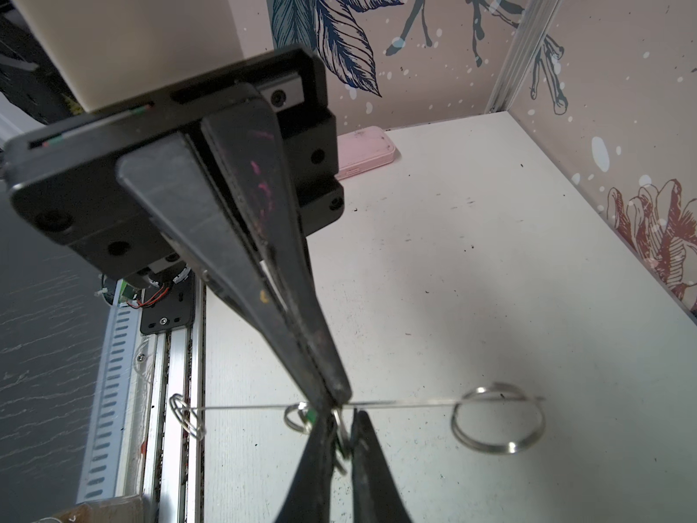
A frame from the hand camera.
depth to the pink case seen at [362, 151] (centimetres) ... 59.0
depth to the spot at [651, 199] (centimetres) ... 50.5
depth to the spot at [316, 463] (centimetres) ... 7.1
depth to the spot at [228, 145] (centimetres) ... 8.2
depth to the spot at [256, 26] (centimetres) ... 51.6
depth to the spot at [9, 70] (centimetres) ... 14.6
